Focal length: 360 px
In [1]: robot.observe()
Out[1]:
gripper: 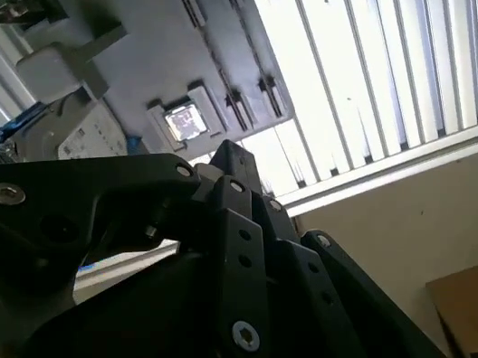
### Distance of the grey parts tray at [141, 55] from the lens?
33.1 centimetres

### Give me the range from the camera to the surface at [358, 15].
32.7 centimetres

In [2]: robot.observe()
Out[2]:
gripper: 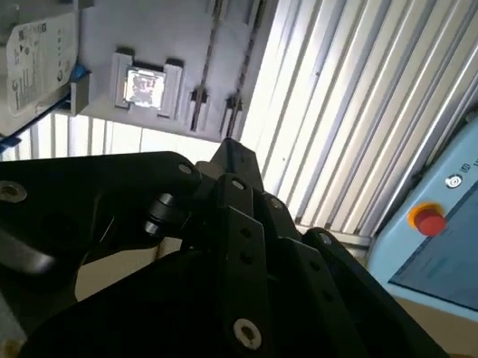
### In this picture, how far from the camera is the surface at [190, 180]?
11.1 centimetres

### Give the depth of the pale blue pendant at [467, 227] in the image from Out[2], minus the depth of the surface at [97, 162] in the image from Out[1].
33.2 centimetres

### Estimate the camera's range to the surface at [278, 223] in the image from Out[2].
11.4 centimetres

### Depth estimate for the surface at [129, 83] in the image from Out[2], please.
33.4 centimetres

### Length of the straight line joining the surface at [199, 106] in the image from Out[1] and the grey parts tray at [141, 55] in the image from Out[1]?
7.2 centimetres

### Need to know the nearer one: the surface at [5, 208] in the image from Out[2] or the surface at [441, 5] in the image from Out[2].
The surface at [5, 208] in the image from Out[2]

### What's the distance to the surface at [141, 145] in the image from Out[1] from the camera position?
37.1 centimetres

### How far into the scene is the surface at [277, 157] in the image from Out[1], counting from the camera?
40.5 centimetres

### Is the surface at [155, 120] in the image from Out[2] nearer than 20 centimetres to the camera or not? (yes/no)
No

